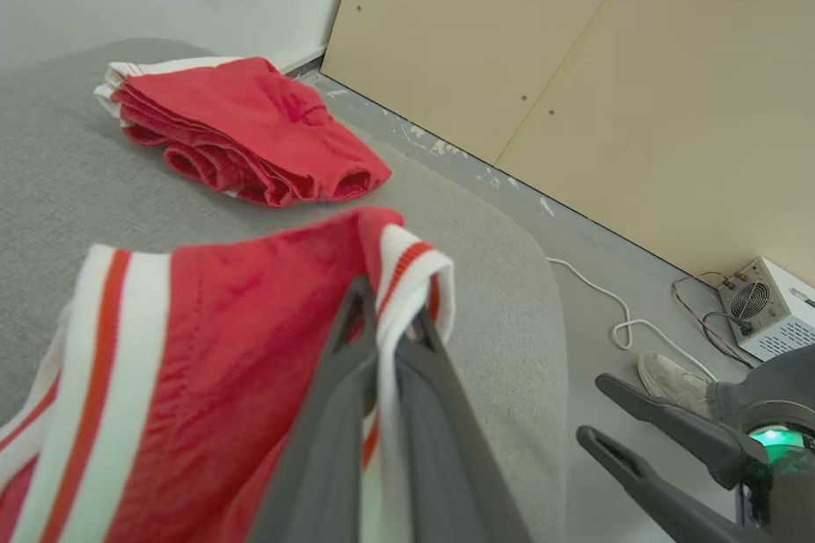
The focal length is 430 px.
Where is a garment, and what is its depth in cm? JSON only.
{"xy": [253, 140], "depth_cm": 25.6}
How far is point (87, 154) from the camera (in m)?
0.276
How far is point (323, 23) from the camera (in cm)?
118.3
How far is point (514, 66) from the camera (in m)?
1.187
